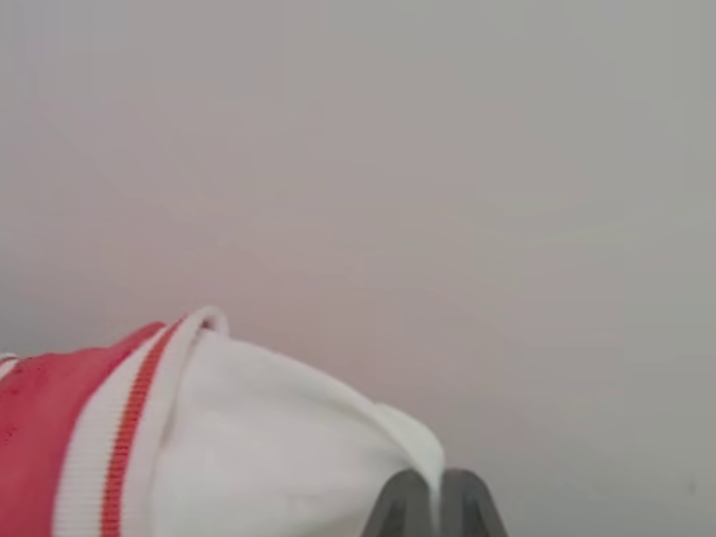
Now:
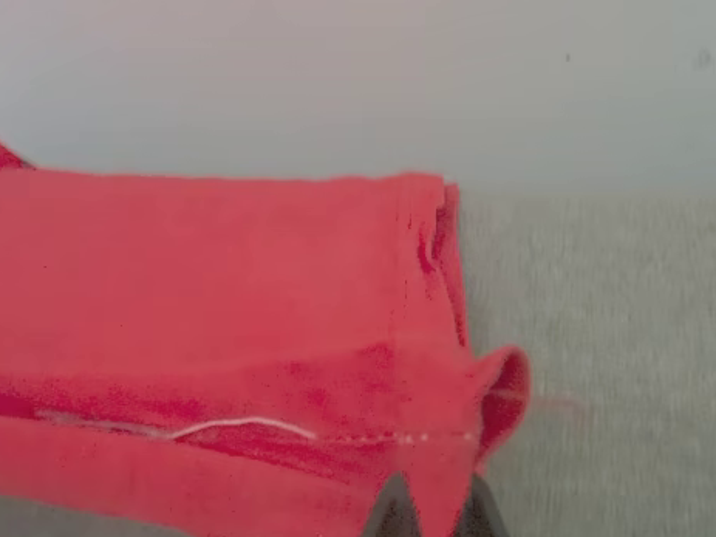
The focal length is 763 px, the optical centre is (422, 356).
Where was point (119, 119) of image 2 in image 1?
[218, 298]
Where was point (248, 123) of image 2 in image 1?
[324, 335]
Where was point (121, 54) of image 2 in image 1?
[241, 256]
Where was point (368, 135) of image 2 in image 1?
[420, 375]
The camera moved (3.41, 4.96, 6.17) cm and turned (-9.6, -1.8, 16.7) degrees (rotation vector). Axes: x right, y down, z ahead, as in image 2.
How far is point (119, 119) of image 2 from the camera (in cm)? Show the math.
Match in image 1: (218, 298)
Lens distortion: small
Corrected for the turn = (218, 298) rotated by (9.6, 1.8, -16.7) degrees = (213, 229)
Disparity in y = 229 - 119 = 110 px
Pixels from centre = 229 - 356 = -127 px
Depth = (focal length × move down - pixels from centre × move ahead) / disparity = (763 × 4.96 - (-127) × 6.17) / 110 = (3784.48 - (-783.59)) / 110 = 4568.07 / 110 = 41.5 cm
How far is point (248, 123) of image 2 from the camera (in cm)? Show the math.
Match in image 1: (324, 335)
Lens distortion: small
Corrected for the turn = (324, 335) rotated by (9.6, 1.8, -16.7) degrees = (326, 234)
Disparity in y = 234 - 123 = 111 px
Pixels from centre = 234 - 356 = -122 px
Depth = (focal length × move down - pixels from centre × move ahead) / disparity = (763 × 4.96 - (-122) × 6.17) / 111 = (3784.48 - (-752.74)) / 111 = 4537.22 / 111 = 40.9 cm
